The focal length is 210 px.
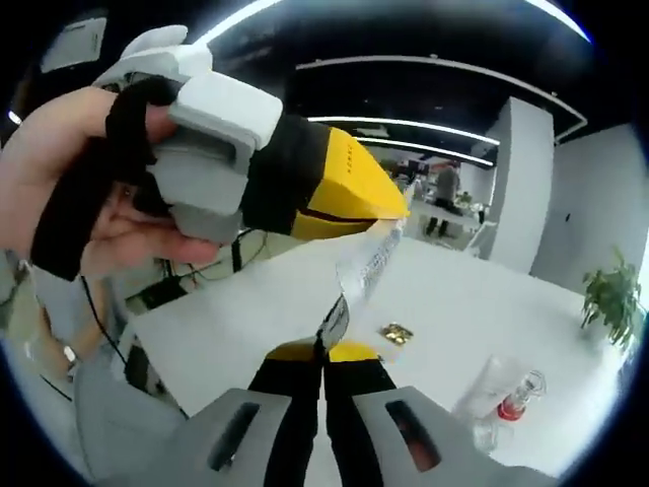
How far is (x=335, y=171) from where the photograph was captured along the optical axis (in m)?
0.065

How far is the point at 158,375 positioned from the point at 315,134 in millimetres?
403

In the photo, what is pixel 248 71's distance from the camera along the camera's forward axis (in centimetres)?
39.1

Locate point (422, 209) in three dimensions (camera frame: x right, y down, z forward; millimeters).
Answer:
(1287, -442, 2511)

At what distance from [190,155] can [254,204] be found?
2.9 cm

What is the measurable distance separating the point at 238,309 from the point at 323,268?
324 millimetres

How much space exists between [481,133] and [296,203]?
5.278 meters

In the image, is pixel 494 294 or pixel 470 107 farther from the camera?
pixel 470 107

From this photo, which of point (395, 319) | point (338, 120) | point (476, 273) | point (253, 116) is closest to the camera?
point (253, 116)

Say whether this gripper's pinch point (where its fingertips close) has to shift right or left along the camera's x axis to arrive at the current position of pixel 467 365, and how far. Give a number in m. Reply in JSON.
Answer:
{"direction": "right", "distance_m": 0.286}

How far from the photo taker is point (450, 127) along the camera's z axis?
11.670 ft

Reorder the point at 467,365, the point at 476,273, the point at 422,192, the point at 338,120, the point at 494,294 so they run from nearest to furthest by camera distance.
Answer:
the point at 467,365 < the point at 494,294 < the point at 476,273 < the point at 422,192 < the point at 338,120

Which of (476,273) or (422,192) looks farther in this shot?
(422,192)

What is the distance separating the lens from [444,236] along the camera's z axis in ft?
12.839

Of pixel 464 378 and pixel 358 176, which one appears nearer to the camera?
pixel 358 176

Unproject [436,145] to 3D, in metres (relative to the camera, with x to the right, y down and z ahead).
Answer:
(2.936, -2.517, 4.505)

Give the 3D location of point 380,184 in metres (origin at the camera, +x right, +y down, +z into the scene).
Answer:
(0.023, -0.023, 0.078)

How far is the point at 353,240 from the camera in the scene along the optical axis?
0.989 metres

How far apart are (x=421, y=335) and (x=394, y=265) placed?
15.01 inches

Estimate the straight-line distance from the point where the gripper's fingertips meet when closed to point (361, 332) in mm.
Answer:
328

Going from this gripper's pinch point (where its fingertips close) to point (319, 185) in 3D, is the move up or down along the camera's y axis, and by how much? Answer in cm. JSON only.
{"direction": "up", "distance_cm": 7.4}

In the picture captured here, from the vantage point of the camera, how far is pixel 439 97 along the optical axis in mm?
2713

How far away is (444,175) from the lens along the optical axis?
3.707 m

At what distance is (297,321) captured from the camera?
1.434 feet

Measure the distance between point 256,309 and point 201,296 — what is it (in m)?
0.150

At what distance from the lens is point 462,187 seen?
4.578 meters

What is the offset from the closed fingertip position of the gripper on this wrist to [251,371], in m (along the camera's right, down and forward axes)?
(-0.125, 0.154, 0.166)
